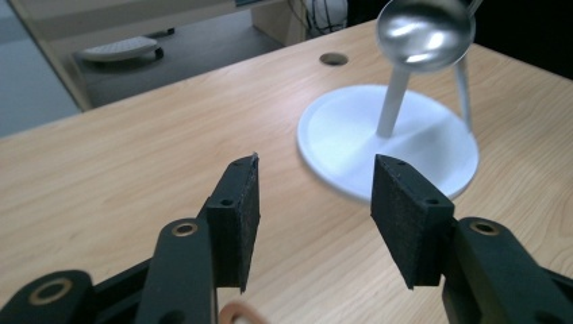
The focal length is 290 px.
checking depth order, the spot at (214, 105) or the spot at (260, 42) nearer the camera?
the spot at (214, 105)

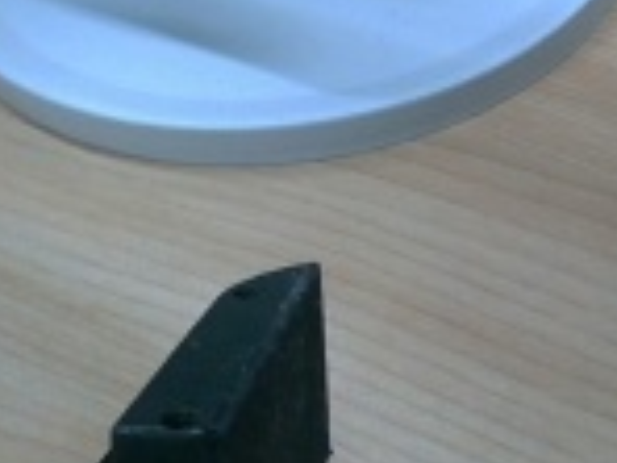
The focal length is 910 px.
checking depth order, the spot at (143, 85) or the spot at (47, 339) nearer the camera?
the spot at (47, 339)

